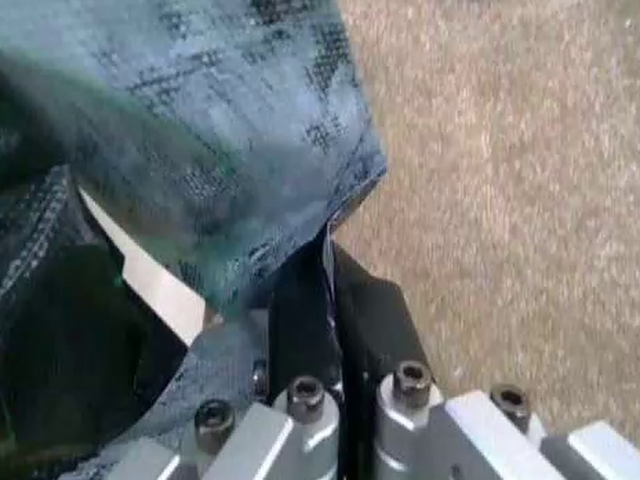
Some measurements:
Quick one: depth of the spot at (552, 304)?
[1] 0.569 m [2] 0.320 m

2

I want to know how far the spot at (475, 254) is from the camera.
[1] 0.332 m [2] 0.645 m

1

Check whether the spot at (636, 334) lies at a greater depth than the spot at (455, 65).
[1] No [2] Yes

1

Which has the larger depth value, the spot at (639, 328) or the spot at (468, 21)?
[1] the spot at (639, 328) [2] the spot at (468, 21)

2

The spot at (420, 193) is how far from the camera?
[1] 0.536 m [2] 0.349 m

2

